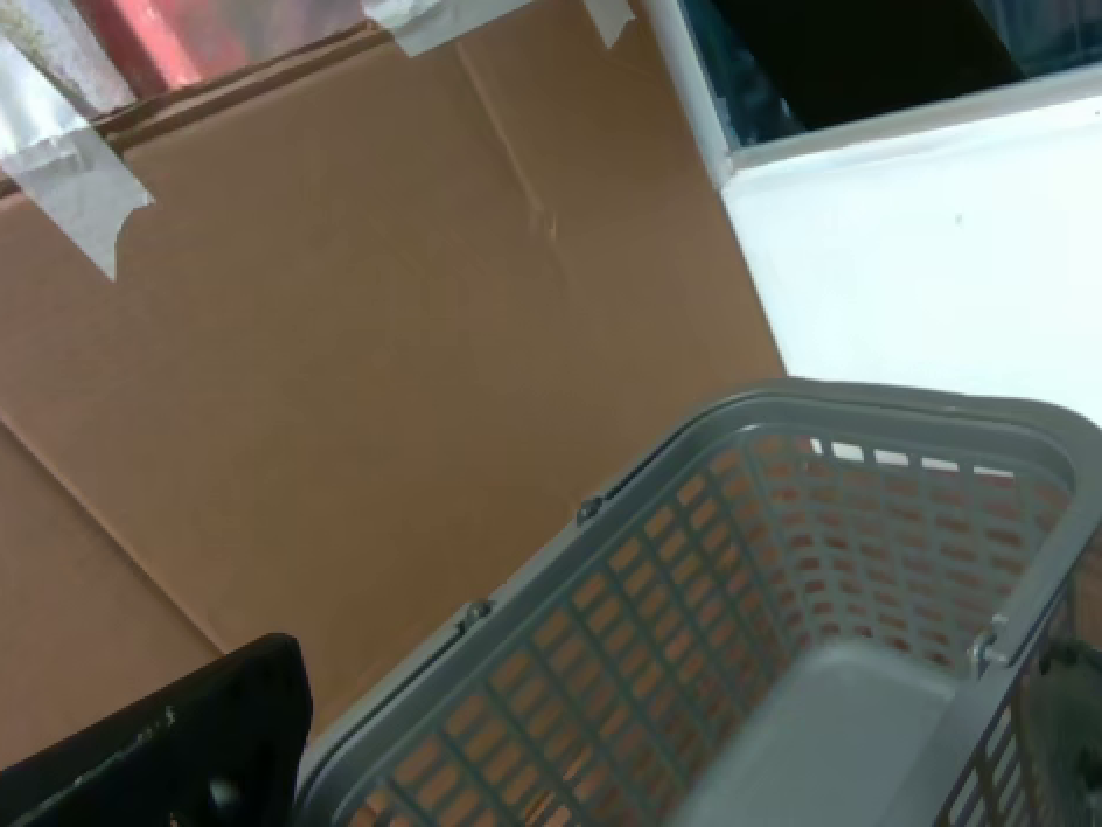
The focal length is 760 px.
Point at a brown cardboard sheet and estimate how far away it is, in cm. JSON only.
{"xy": [426, 309], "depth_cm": 56.9}
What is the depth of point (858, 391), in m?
0.510
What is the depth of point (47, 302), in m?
0.412
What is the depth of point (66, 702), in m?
0.429
